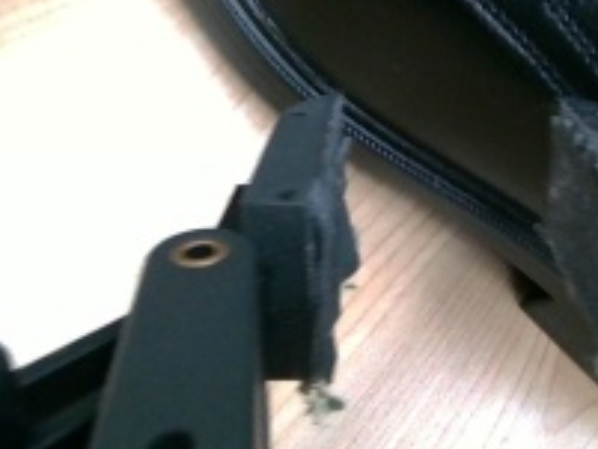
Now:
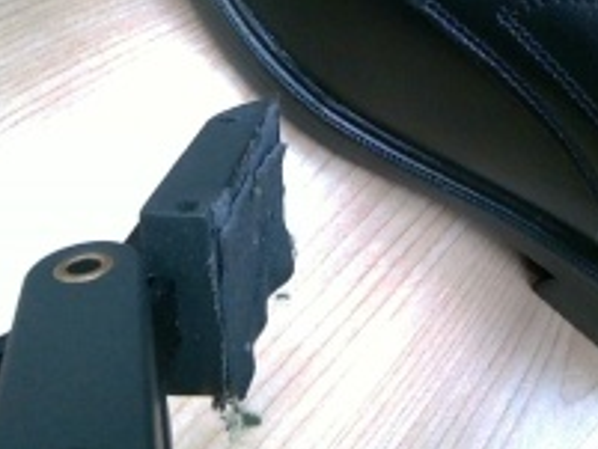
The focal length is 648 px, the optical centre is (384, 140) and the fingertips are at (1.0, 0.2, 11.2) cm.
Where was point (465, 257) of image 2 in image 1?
[452, 267]
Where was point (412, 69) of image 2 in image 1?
[427, 57]
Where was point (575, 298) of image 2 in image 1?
[570, 320]
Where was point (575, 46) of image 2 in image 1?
out of view
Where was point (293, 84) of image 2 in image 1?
[278, 60]
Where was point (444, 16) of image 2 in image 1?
out of view
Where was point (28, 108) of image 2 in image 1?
out of view
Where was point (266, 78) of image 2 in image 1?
[245, 49]
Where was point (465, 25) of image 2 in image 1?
[503, 11]
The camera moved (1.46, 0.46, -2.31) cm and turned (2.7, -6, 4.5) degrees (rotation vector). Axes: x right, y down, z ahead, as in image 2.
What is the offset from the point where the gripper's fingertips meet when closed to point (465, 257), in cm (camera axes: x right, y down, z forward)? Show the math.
Same point in image 1: (452, 267)
Lens distortion: small
Corrected for the turn = (452, 267) rotated by (-2.7, 6, -4.5) degrees = (534, 293)
Parallax in x = 534 - 465 = 69 px
Pixels from centre = 534 - 384 = 150 px
Depth = (focal length * move right - pixels from centre * move ahead) / parallax = (648 * 1.46 - 150 * (-2.31)) / 69 = (946.08 - (-346.5)) / 69 = 1292.58 / 69 = 18.7 cm
Right of the camera = (x - centre x) * depth / focal length = (465 - 384) * 18.7 / 648 = 2.3 cm
Down from the camera = (y - centre y) * depth / focal length = (257 - 140) * 18.7 / 648 = 3.4 cm
From the fingertips = (right, down, depth) - fingertips = (2.3, 3.4, 18.7) - (1.0, 0.2, 11.2) = (1.3, 3.2, 7.5) cm
Between the fingers? no
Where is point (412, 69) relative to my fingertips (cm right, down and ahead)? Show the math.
Same point in image 1: (427, 57)
Lens distortion: small
Corrected for the turn = (427, 57) rotated by (-2.7, 6, -4.5) degrees = (490, 81)
Parallax in x = 490 - 412 = 78 px
Pixels from centre = 490 - 384 = 106 px
Depth = (focal length * move right - pixels from centre * move ahead) / parallax = (648 * 1.46 - 106 * (-2.31)) / 78 = (946.08 - (-244.86)) / 78 = 1190.94 / 78 = 15.3 cm
Right of the camera = (x - centre x) * depth / focal length = (412 - 384) * 15.3 / 648 = 0.7 cm
Down from the camera = (y - centre y) * depth / focal length = (69 - 140) * 15.3 / 648 = -1.7 cm
From the fingertips = (right, down, depth) - fingertips = (0.7, -1.7, 15.3) - (1.0, 0.2, 11.2) = (-0.3, -1.9, 4.1) cm
Between the fingers? no
